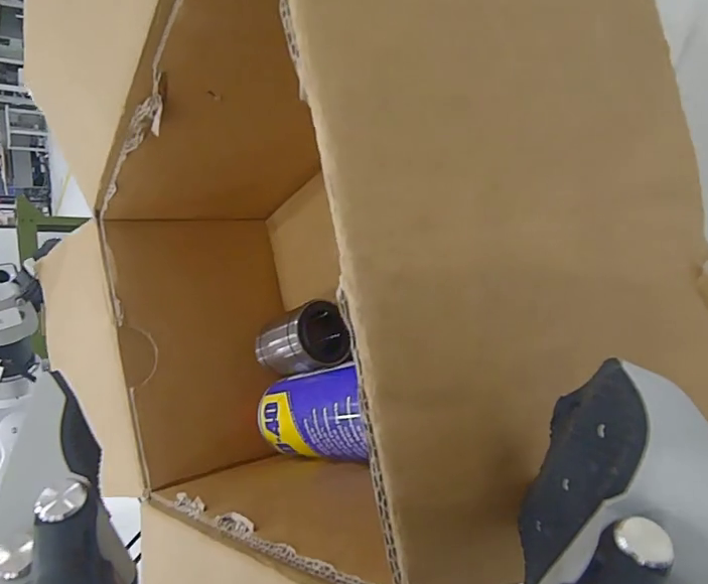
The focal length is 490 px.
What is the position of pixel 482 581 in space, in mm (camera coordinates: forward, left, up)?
(122, -34, -78)

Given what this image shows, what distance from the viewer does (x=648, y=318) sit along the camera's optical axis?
5.61 inches

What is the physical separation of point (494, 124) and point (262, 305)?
302mm

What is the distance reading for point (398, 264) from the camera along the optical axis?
12.0 centimetres

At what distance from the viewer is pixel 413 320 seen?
4.73 inches

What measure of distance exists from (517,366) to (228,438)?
294 millimetres

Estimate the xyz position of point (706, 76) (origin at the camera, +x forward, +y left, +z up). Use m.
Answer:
(0.191, -0.132, 0.081)

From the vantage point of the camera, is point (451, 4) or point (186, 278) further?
point (186, 278)

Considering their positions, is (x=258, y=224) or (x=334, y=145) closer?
(x=334, y=145)

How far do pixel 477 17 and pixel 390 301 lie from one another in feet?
0.259

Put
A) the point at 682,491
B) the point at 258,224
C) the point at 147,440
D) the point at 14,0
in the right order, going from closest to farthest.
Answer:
the point at 682,491, the point at 147,440, the point at 258,224, the point at 14,0

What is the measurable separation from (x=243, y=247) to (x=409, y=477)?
0.321 m

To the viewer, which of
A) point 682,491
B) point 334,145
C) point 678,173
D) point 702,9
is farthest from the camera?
point 702,9

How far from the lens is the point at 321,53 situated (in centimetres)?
12.2

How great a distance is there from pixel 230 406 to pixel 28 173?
20.849 ft

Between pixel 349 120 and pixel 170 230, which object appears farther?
pixel 170 230

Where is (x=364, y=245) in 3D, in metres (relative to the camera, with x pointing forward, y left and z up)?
(0.118, -0.001, 0.010)

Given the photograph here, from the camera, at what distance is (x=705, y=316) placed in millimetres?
150

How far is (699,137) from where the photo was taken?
0.199 metres

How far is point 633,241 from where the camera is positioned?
0.143 meters

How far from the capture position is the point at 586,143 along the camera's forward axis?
141 millimetres

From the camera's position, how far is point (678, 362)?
0.144 meters

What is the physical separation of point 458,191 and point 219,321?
29.4 cm
